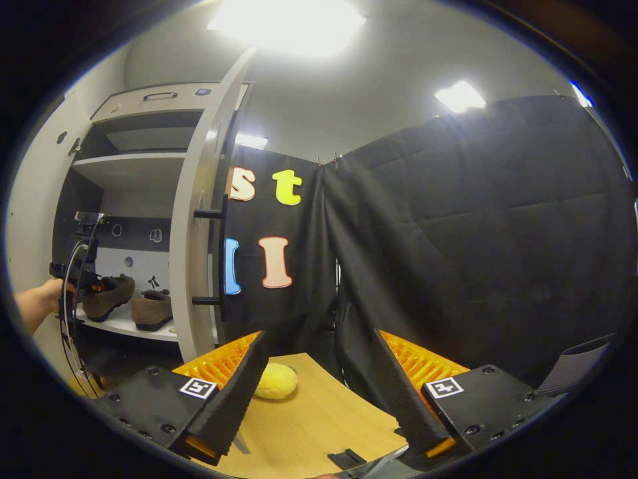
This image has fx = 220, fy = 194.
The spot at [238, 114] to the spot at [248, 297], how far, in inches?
35.8 in
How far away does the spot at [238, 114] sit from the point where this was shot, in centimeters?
40.7 cm
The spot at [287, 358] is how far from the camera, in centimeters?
81.7 cm
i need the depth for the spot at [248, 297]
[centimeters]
99.4 cm
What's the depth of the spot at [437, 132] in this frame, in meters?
0.763 m
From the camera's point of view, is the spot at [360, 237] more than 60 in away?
no
